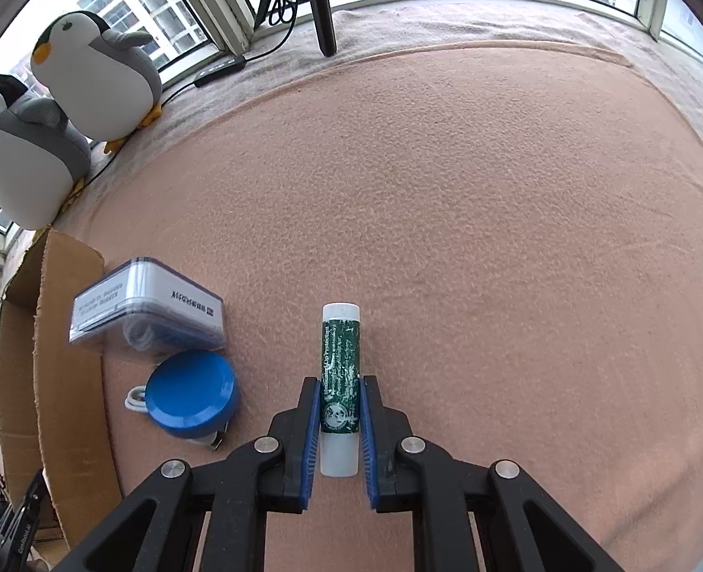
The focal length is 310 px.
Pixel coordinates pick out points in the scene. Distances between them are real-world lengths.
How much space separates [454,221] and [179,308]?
141 mm

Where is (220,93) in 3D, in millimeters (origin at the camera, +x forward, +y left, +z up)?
(260, 137, 209)

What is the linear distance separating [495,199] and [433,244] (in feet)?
0.156

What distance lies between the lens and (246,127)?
8.67 inches

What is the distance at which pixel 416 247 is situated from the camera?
154 millimetres

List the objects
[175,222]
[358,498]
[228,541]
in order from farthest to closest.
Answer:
1. [175,222]
2. [358,498]
3. [228,541]

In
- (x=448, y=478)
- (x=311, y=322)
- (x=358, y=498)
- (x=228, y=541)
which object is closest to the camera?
(x=228, y=541)

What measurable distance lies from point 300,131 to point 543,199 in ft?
0.556

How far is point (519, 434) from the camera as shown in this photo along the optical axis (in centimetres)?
11.3

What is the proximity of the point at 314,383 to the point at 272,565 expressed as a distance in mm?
116

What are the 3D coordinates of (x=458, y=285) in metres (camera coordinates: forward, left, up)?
(0.143, -0.052, 0.001)

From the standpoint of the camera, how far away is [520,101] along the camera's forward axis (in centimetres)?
17.8

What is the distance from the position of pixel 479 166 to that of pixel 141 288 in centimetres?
18.6

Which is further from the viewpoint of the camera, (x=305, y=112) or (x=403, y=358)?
(x=305, y=112)

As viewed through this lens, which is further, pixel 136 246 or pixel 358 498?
pixel 136 246

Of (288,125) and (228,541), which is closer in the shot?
(228,541)

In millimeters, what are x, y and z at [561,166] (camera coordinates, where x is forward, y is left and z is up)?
(154, -137, 80)

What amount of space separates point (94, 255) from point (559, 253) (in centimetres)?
33.3

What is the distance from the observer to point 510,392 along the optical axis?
12.1cm

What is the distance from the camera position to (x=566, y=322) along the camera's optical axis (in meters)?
0.125

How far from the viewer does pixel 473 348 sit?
132mm

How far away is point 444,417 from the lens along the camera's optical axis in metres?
0.124

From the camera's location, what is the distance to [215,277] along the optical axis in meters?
0.174
